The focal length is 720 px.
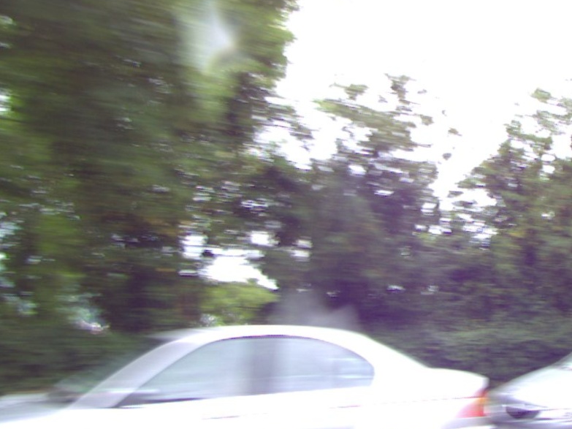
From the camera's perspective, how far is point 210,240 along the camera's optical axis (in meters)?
11.0

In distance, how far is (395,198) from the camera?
12.9m

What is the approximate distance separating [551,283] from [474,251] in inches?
87.0

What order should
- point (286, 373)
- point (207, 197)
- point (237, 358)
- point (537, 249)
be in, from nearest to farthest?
1. point (237, 358)
2. point (286, 373)
3. point (207, 197)
4. point (537, 249)

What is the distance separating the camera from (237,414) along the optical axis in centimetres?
488

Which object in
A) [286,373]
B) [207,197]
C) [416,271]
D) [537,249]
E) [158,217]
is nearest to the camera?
[286,373]

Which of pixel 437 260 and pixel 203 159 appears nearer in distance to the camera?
pixel 203 159

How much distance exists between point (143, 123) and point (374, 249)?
5263 millimetres

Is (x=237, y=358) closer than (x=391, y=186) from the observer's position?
Yes

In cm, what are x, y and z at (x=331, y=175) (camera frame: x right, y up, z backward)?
(81, 65, -1289)

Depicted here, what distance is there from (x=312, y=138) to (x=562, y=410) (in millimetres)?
7050

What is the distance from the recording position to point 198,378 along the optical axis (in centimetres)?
629

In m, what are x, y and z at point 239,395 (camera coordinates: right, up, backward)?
(-0.32, -1.18, -4.97)

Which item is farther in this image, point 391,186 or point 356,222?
point 391,186

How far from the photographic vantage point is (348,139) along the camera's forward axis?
1460 cm

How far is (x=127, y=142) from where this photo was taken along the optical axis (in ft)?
24.8

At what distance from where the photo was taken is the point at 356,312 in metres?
13.5

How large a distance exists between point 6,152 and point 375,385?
731cm

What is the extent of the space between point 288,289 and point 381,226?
2691mm

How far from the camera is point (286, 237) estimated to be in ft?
41.9

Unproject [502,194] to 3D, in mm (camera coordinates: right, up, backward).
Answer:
(4940, 512, -16103)

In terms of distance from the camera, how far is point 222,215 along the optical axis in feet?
39.2

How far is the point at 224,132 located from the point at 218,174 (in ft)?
2.44
